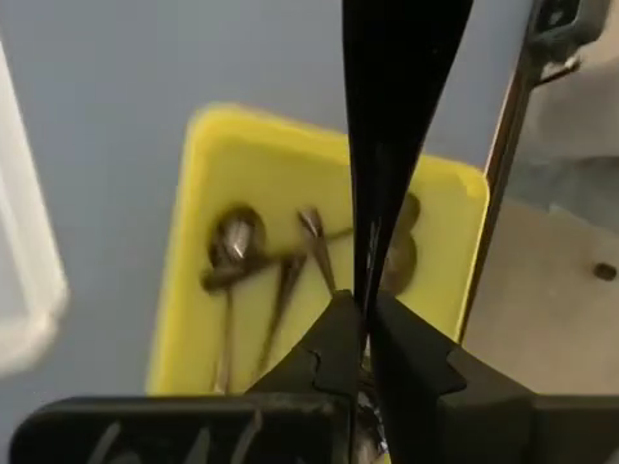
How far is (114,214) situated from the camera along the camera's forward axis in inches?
11.05

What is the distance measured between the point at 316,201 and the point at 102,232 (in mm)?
147

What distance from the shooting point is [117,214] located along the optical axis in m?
0.281

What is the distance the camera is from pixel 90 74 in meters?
0.266

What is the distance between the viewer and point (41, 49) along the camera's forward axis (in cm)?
25.9

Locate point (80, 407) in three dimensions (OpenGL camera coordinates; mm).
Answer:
(-19, -15, -35)

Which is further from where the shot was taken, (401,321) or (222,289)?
(222,289)

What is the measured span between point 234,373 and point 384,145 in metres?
0.272

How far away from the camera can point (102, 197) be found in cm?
27.8

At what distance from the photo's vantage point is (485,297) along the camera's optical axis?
4.398ft

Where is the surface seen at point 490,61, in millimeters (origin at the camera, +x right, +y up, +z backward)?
(145, 137, -329)

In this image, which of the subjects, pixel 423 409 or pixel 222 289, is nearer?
pixel 423 409

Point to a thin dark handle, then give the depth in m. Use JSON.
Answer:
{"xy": [388, 116], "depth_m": 0.075}

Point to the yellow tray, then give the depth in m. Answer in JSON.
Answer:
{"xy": [200, 244], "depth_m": 0.284}

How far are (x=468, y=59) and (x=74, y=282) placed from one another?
0.331 metres

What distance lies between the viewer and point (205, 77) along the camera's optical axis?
28.3 centimetres

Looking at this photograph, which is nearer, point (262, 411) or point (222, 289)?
point (262, 411)

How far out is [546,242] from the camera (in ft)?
4.500

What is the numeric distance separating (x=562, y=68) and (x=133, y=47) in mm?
329
